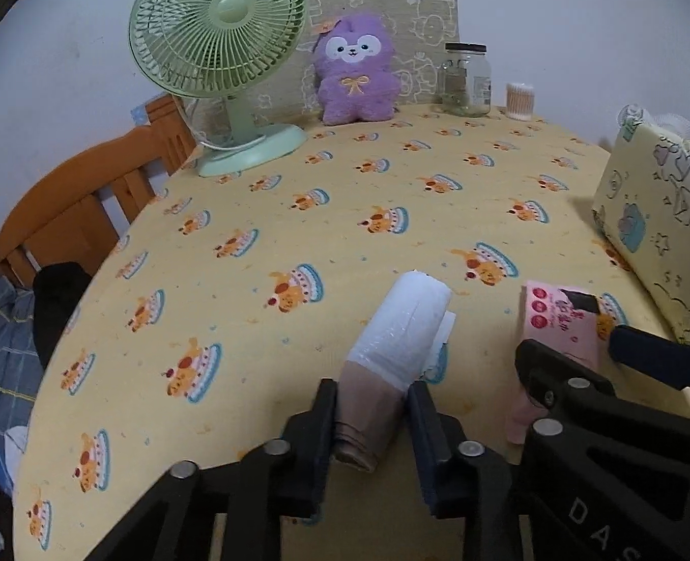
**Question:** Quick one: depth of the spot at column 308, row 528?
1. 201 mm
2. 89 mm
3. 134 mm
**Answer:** 2. 89 mm

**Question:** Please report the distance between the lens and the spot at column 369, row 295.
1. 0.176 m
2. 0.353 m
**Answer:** 1. 0.176 m

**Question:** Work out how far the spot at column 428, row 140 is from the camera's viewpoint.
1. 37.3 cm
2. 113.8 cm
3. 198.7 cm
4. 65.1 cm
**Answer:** 1. 37.3 cm

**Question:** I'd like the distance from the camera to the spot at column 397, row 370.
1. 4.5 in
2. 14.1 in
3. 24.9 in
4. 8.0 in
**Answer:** 1. 4.5 in

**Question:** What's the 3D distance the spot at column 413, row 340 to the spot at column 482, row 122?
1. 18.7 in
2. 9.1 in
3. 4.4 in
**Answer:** 1. 18.7 in

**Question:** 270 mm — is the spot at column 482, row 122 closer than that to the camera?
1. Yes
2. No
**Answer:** 2. No

